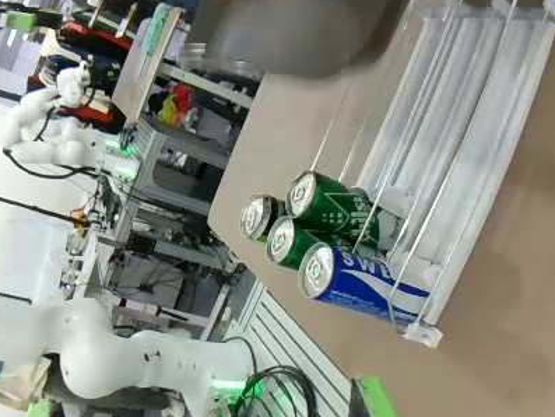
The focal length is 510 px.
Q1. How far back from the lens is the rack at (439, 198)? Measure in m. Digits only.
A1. 0.53

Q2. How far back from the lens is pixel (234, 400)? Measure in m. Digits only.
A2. 0.97

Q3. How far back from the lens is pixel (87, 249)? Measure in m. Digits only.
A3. 2.72

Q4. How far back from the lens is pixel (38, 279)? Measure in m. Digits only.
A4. 2.77

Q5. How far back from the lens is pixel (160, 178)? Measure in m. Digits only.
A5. 2.90

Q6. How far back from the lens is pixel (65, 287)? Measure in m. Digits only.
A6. 2.61

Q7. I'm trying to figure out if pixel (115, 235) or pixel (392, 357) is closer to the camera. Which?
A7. pixel (392, 357)

